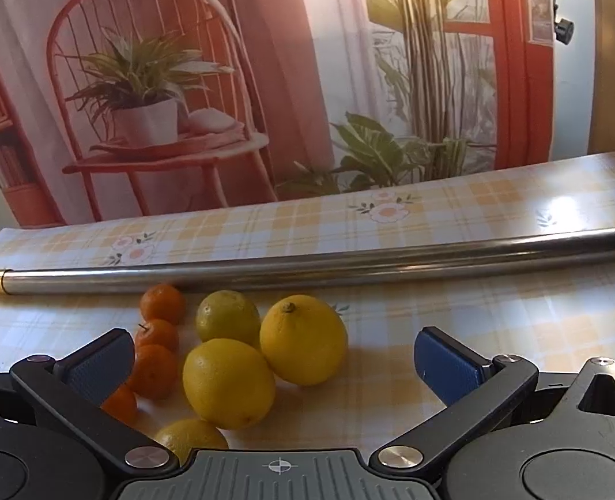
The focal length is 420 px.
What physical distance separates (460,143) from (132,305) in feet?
1.823

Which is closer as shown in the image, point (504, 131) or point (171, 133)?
point (504, 131)

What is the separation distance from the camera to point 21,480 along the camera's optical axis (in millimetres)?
45

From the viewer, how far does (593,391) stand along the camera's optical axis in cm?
7.8

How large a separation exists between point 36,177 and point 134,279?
0.705 m

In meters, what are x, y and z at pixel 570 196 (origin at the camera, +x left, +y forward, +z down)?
(-0.274, 0.388, -0.051)

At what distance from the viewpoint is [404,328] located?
30.6 cm

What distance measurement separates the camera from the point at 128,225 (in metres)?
0.508

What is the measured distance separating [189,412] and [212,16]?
58.9 cm

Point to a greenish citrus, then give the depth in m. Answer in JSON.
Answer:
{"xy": [227, 319], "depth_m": 0.299}

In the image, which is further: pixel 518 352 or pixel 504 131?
pixel 504 131

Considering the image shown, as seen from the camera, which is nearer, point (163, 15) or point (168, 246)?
point (168, 246)

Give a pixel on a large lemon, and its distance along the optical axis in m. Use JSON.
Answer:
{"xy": [229, 382], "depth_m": 0.237}

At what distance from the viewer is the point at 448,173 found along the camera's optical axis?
0.703 metres

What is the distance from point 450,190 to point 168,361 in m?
0.327

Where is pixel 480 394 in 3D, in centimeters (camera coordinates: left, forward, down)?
(-3.5, 7.8, 2.9)

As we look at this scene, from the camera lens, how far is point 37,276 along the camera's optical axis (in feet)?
1.309

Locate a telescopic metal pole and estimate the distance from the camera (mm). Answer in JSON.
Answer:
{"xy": [353, 269], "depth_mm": 336}

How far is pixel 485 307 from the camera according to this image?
302 mm

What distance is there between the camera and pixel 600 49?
407 millimetres
